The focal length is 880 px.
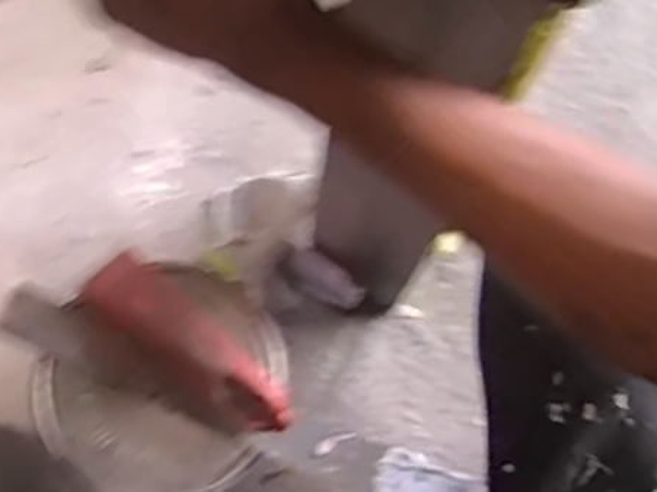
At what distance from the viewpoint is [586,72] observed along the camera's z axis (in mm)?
952

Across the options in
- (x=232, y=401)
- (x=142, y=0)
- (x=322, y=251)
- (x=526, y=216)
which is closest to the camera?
(x=142, y=0)

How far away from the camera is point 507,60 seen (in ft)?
1.25

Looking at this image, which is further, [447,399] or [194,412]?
[447,399]

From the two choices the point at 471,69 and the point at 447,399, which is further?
the point at 447,399

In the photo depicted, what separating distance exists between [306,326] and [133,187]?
0.22 metres

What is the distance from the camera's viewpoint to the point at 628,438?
540mm

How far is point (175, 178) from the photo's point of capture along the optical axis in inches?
33.98

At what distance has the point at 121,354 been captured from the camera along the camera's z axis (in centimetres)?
59.3

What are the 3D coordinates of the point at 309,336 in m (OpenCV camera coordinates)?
(-0.017, 0.083, 0.806)

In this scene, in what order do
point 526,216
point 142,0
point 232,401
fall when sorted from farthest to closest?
1. point 232,401
2. point 526,216
3. point 142,0

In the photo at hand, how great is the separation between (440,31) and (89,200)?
1.772 feet

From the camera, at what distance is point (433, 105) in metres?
0.37

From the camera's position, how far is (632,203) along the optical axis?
0.37 meters

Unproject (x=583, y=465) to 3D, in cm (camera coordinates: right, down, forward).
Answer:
(15.5, 13.3, 54.3)

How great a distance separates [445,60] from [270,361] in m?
0.27

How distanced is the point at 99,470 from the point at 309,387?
0.27 m

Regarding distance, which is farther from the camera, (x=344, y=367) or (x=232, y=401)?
(x=344, y=367)

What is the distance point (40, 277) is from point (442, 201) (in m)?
0.54

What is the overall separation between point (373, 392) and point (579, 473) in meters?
0.30

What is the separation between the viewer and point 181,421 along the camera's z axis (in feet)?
1.90

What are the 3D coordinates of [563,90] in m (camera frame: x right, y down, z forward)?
(0.248, -0.164, 0.944)

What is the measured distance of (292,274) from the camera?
32.60 inches
